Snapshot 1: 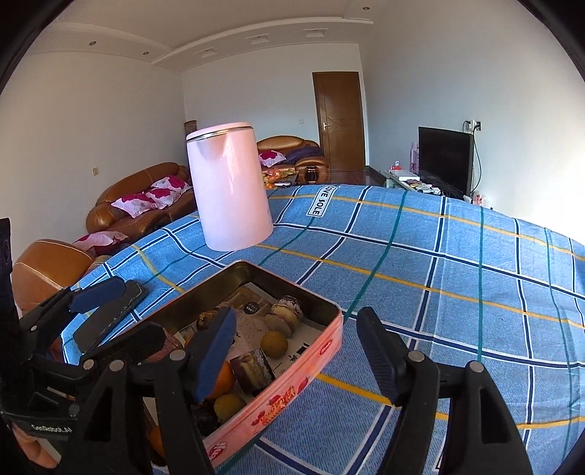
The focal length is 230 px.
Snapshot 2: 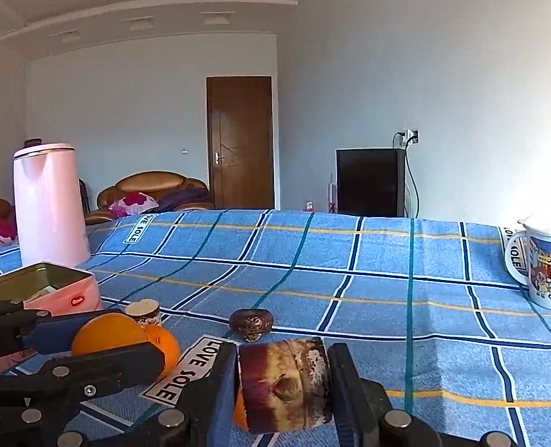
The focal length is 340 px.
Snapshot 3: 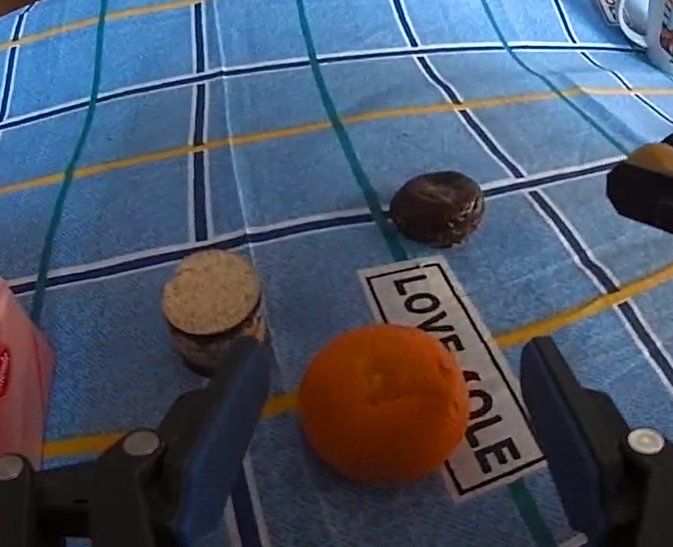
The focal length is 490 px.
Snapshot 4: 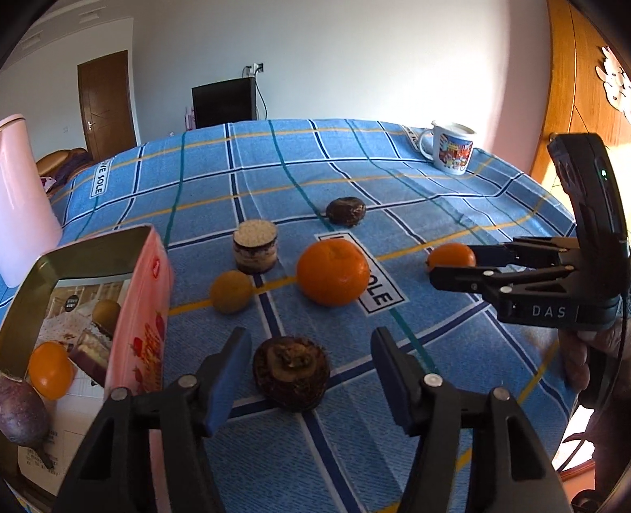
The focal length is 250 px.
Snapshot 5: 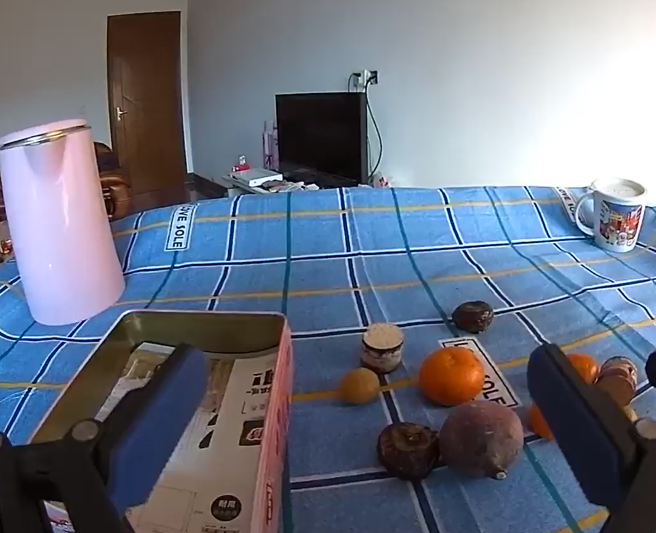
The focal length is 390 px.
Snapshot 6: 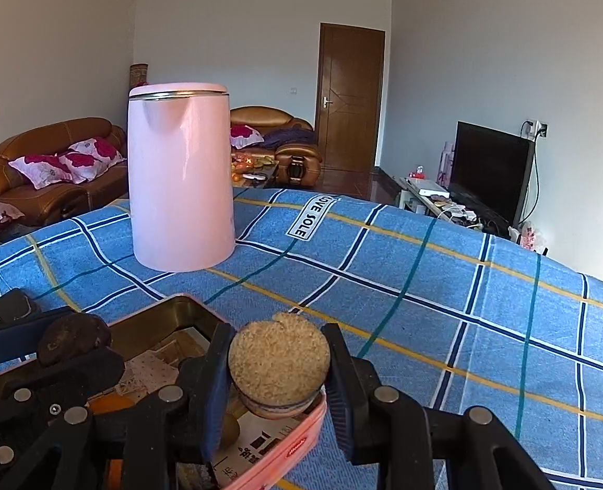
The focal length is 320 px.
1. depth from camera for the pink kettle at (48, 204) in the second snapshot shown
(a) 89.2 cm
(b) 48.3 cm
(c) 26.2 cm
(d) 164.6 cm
(b)
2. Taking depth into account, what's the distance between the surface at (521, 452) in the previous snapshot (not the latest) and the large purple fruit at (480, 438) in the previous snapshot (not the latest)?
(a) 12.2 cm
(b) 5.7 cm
(b)
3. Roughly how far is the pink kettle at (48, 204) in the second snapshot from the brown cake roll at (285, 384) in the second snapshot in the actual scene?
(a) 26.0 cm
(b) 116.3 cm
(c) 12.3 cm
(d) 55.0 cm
(d)
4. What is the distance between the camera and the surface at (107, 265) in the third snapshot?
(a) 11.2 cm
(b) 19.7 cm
(b)
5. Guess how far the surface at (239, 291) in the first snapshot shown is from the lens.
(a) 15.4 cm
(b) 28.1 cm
(b)
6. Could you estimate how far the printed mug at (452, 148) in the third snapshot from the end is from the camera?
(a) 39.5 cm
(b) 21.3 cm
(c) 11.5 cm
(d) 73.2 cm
(a)
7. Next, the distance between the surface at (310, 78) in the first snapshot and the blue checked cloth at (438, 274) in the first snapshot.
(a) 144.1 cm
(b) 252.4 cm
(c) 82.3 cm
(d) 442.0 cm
(d)
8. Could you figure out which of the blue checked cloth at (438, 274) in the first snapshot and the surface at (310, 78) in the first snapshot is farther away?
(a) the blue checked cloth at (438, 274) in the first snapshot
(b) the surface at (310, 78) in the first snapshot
(b)
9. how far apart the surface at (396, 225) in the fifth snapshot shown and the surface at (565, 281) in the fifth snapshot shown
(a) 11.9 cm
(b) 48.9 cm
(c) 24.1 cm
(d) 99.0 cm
(c)
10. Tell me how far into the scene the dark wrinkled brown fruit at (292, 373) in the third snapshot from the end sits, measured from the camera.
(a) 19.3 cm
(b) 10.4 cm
(b)
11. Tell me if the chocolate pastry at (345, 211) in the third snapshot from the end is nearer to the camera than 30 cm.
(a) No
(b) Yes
(b)
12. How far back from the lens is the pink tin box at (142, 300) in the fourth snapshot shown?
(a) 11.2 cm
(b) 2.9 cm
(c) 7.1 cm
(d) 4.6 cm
(a)
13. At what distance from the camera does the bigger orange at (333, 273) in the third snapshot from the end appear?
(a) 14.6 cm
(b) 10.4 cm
(a)
